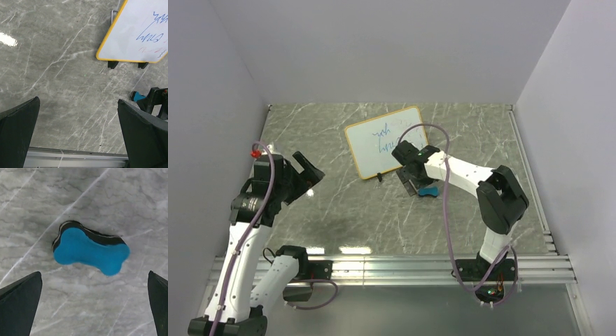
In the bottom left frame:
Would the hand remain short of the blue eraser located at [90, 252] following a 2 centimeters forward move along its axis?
Yes.
